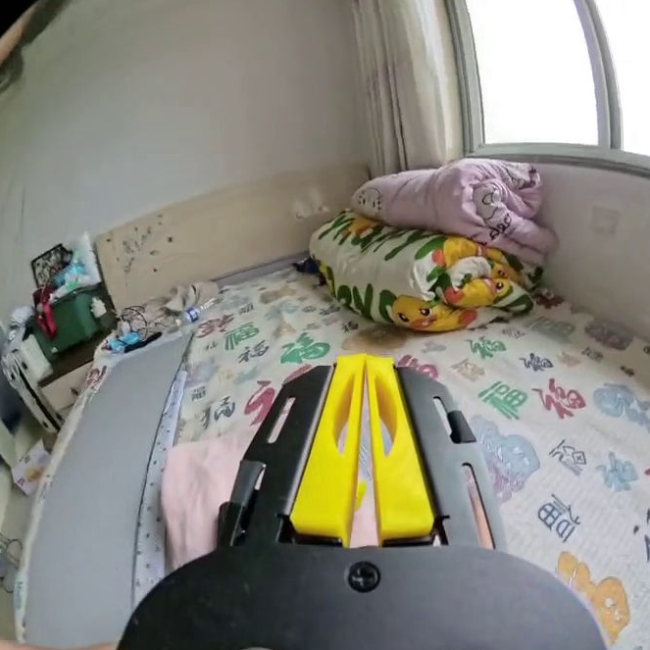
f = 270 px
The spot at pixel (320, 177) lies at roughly 1925 millimeters from the camera.
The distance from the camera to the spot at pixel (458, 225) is 795 millimeters.
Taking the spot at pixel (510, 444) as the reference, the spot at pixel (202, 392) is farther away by 406 millimeters.
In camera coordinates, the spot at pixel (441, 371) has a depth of 704 millimeters.
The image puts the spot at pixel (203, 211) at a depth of 1756 millimeters.
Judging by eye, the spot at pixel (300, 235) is 2008 millimeters from the camera.
